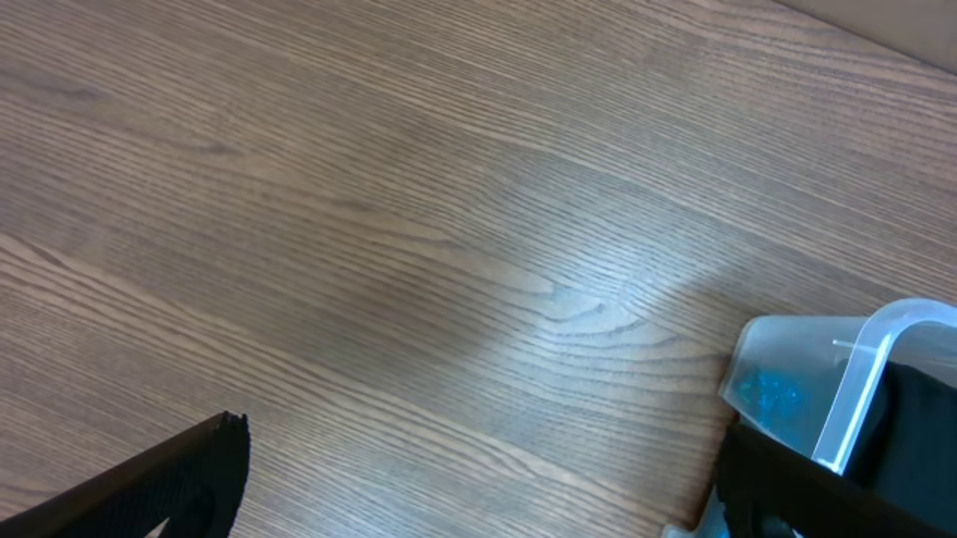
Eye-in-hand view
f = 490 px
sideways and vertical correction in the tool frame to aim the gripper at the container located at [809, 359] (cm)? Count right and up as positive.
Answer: [19.4, -10.0]
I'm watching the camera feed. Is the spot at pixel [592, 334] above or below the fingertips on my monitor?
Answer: above
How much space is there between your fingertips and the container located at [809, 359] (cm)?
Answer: 27.2
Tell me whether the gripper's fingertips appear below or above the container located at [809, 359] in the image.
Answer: below
